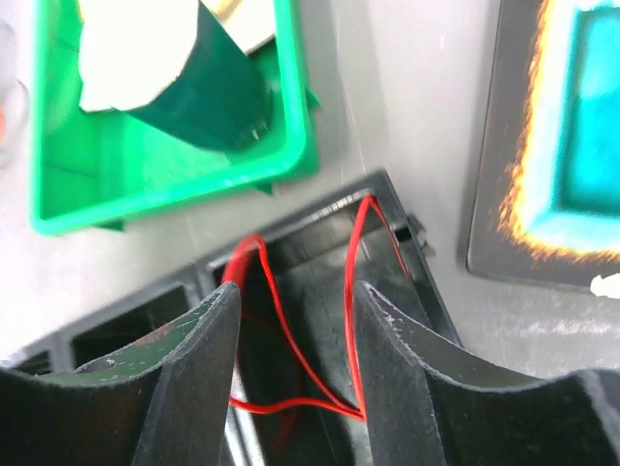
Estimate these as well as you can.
Q: Say which is more distant from the camera: the point at [358, 158] or the point at [299, 418].
A: point at [358, 158]
Q: In this picture, how far from the camera is the point at [358, 462]? Measure in centimetres. Roughly is fine.
A: 25
Q: What's the range from the camera to the point at [69, 107]? Measure in centimetres. Roughly is fine.
A: 36
Q: Tell me the distance between the camera and the point at [109, 270]. Measure in centimetres. Roughly is fine.
A: 36
Q: how far away is the point at [299, 418] from the point at [594, 241]
Measure in centimetres. Roughly is fine.
A: 20
